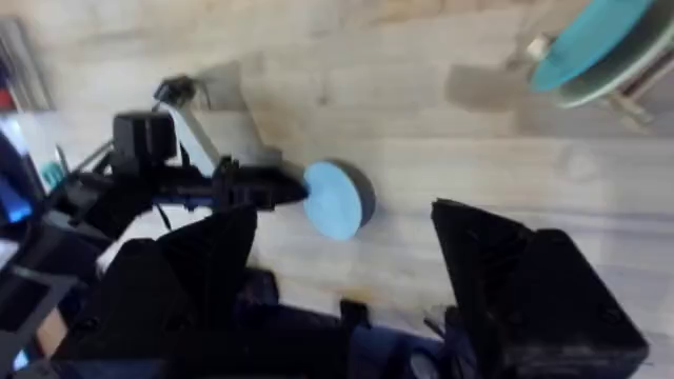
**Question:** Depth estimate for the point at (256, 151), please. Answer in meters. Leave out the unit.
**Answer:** 0.586

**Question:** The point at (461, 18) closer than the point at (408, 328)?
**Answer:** Yes

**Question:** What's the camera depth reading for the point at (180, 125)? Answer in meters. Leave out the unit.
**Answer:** 0.497

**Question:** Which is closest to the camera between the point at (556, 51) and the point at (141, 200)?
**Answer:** point at (556, 51)

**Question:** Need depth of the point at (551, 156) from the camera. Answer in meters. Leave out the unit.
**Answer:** 0.409

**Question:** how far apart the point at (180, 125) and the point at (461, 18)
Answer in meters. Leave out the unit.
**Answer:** 0.360

